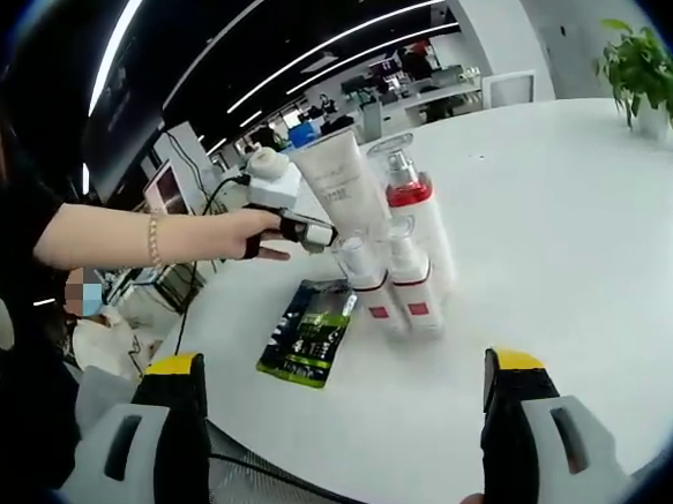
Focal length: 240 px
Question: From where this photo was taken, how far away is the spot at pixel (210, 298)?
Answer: 21.1 inches

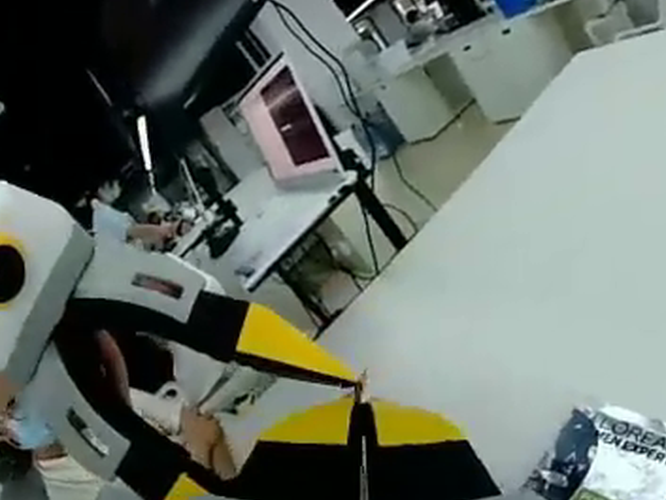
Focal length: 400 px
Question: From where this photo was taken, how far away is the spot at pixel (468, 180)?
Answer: 27.0 inches

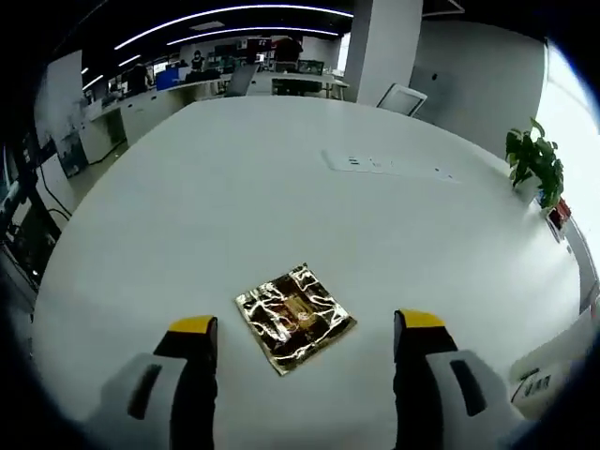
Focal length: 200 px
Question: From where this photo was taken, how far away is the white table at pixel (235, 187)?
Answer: 8.8 inches

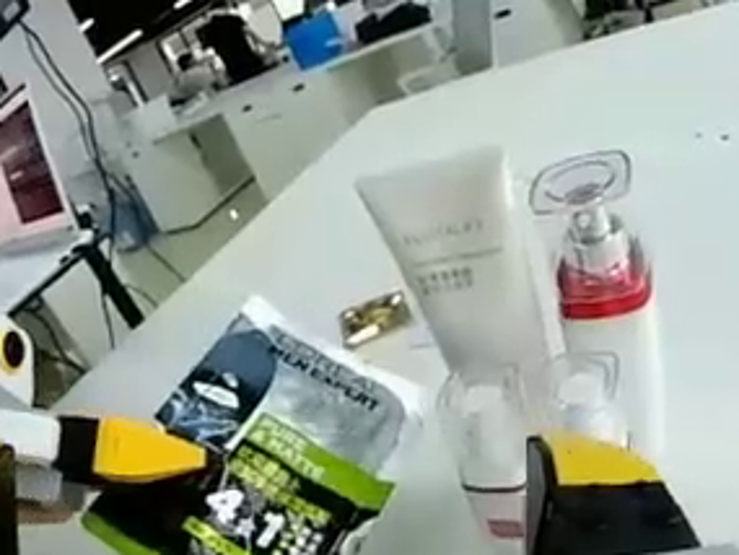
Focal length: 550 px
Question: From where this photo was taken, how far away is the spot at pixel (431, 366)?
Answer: 15.9 inches

